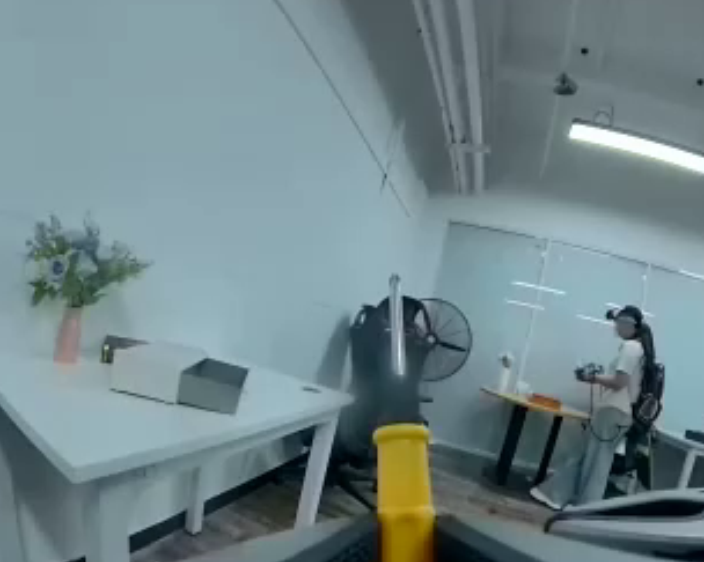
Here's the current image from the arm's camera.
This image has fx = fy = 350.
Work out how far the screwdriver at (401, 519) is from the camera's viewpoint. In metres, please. 0.09 m
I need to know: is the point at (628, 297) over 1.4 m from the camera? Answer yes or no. Yes
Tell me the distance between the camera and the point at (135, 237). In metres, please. 1.00 m
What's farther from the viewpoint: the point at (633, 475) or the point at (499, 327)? The point at (499, 327)
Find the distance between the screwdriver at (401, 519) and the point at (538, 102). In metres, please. 4.01 m
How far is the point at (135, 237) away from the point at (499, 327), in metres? 3.26 m
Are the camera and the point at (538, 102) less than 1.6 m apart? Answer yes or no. No
